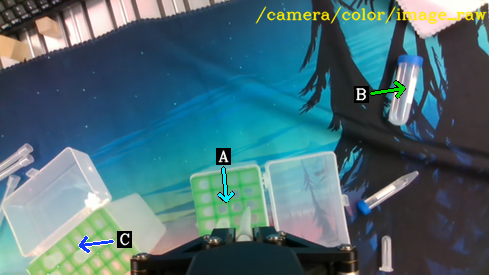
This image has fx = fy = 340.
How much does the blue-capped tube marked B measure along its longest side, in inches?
4.2
